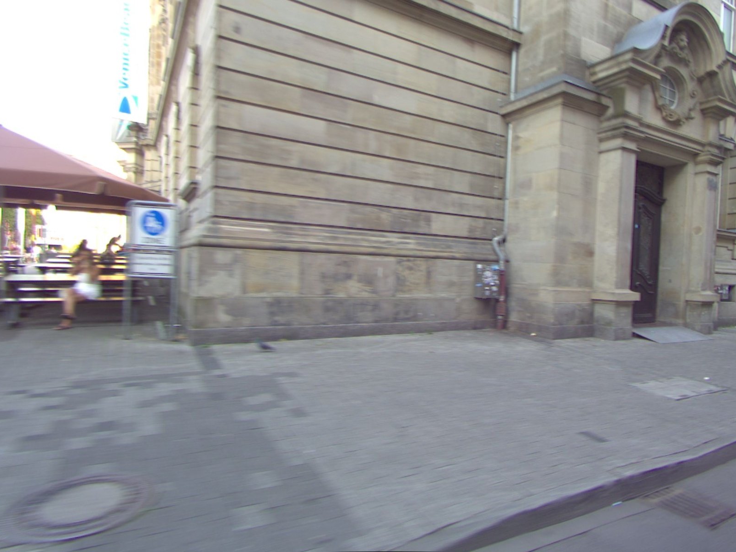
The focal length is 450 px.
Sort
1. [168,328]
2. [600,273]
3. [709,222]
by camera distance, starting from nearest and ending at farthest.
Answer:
[168,328], [600,273], [709,222]

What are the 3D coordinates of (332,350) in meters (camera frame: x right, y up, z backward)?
(-0.56, -1.14, -7.27)

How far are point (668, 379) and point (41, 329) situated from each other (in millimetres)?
9730

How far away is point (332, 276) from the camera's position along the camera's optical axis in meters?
8.19

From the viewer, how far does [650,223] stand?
36.9 feet

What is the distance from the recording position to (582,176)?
370 inches

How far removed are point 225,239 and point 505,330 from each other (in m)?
6.03

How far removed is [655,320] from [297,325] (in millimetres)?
9255

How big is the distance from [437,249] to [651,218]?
6169 millimetres

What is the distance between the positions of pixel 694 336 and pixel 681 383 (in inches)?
198

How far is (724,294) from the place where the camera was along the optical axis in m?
13.3

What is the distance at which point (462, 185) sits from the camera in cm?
981

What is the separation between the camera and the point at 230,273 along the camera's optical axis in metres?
7.37

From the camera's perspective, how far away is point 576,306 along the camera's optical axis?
931cm

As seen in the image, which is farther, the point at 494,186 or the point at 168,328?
the point at 494,186

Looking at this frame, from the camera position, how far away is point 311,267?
26.3 ft

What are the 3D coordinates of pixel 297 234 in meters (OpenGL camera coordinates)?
(-1.23, 0.71, -8.03)

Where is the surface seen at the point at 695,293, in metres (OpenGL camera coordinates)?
(7.99, -0.40, -10.64)

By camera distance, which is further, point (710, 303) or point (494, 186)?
point (710, 303)

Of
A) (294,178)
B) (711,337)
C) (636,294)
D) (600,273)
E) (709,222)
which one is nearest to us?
(294,178)

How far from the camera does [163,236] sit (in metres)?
7.17

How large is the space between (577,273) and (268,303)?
635 cm
